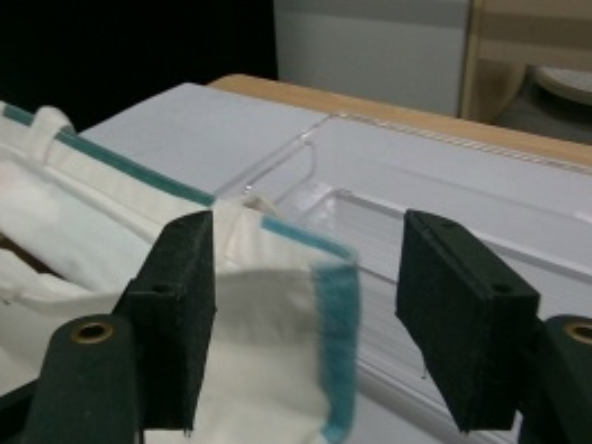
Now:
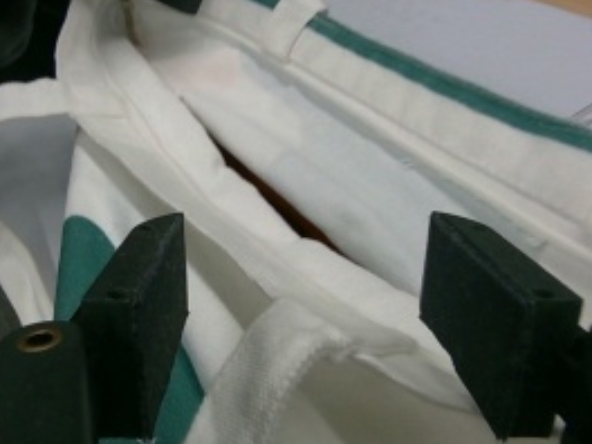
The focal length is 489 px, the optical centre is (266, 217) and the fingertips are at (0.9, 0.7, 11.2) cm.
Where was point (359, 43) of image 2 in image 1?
[91, 148]
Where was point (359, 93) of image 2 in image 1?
[93, 182]
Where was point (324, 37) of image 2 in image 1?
[67, 145]
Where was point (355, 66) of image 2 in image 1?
[89, 164]
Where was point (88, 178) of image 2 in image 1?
out of view
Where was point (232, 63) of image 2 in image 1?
[7, 170]
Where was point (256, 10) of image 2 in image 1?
[17, 127]
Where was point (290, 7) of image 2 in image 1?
[42, 125]
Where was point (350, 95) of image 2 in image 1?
[88, 184]
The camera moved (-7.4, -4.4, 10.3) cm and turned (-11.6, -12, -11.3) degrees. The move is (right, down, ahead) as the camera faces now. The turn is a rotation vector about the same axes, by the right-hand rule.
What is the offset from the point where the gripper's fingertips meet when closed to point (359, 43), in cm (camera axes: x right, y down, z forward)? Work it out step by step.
Match in image 1: (91, 148)
Lens distortion: small
Without the rotation = (91, 148) rotated by (11.6, 12, 11.3) degrees = (220, 25)
Disparity in x = 220 − 359 = -139 px
Pixels from centre = 220 − 266 = -46 px
Depth = (focal length × move right − pixels from centre × move ahead) / disparity = (489 × (-7.4) − (-46) × 10.3) / (-139) = (-3618.6 − (-473.8)) / (-139) = -3144.8 / (-139) = 22.6 cm
Right of the camera = (x − centre x) × depth / focal length = (359 − 266) × 22.6 / 489 = 4.3 cm
Down from the camera = (y − centre y) × depth / focal length = (43 − 217) × 22.6 / 489 = -8.0 cm
Offset = (right, down, depth) − fingertips = (4.3, -8.0, 22.6) − (0.9, 0.7, 11.2) = (3.4, -8.7, 11.4) cm
If I closed now, would that point be between the fingertips? no
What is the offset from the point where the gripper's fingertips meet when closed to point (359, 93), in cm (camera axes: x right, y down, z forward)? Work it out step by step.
Match in image 1: (93, 182)
Lens distortion: small
Without the rotation = (93, 182) rotated by (11.6, 12, 11.3) degrees = (216, 61)
Disparity in x = 216 − 359 = -143 px
Pixels from centre = 216 − 266 = -50 px
Depth = (focal length × move right − pixels from centre × move ahead) / disparity = (489 × (-7.4) − (-50) × 10.3) / (-143) = (-3618.6 − (-515)) / (-143) = -3103.6 / (-143) = 21.7 cm
Right of the camera = (x − centre x) × depth / focal length = (359 − 266) × 21.7 / 489 = 4.1 cm
Down from the camera = (y − centre y) × depth / focal length = (93 − 217) × 21.7 / 489 = -5.5 cm
Offset = (right, down, depth) − fingertips = (4.1, -5.5, 21.7) − (0.9, 0.7, 11.2) = (3.2, -6.2, 10.5) cm
If I closed now, would that point be between the fingertips? no
